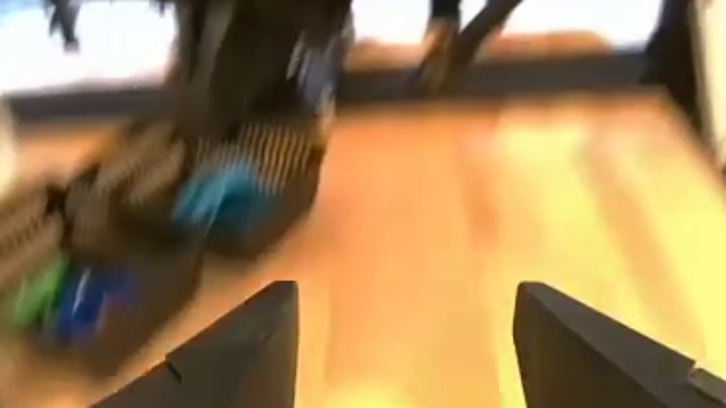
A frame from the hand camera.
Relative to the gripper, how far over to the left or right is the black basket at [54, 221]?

221 mm left

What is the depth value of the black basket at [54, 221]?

461 mm

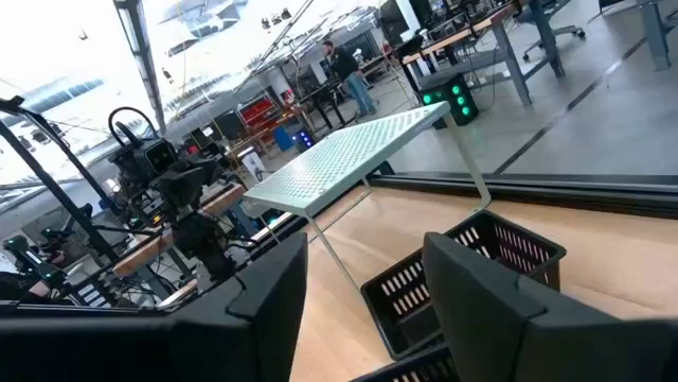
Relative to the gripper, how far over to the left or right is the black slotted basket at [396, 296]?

50 mm right

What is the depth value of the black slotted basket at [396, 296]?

357 mm

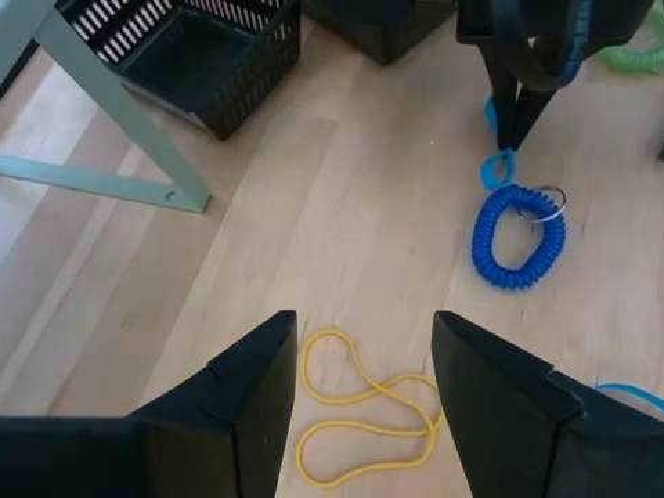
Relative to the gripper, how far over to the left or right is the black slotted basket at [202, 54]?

102 mm left

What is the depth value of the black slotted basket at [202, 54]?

339 mm

